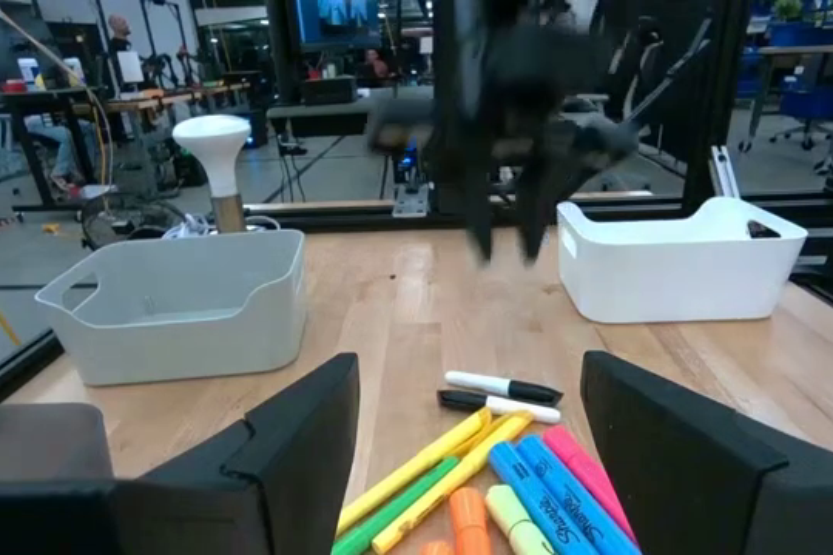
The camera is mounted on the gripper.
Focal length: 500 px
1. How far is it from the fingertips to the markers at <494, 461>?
0.206 meters
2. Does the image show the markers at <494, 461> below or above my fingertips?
below
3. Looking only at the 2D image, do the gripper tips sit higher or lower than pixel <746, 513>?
higher
